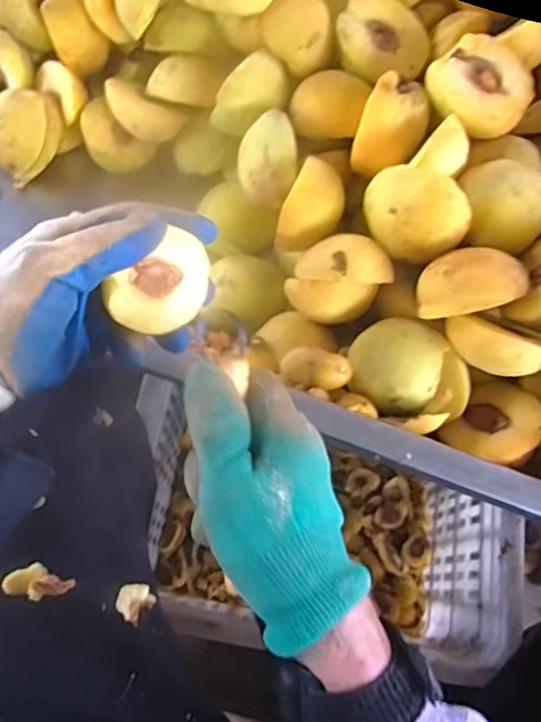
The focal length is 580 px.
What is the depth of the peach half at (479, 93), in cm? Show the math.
Edges: (433, 61), (519, 122)
Physical size ≈ 7.2 cm
Apparent size = √((519 − 433)² + (122 − 61)²) = 105 px
Distance from the camera = focal length × physical size / apparent size = 580 × 7.2 / 105 = 39.8 cm
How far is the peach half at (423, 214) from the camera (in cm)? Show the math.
Edges: (363, 213), (471, 213)
Physical size ≈ 6.9 cm
Apparent size = 471 − 363 = 108 px
Distance from the camera = focal length × physical size / apparent size = 580 × 6.9 / 108 = 37.1 cm
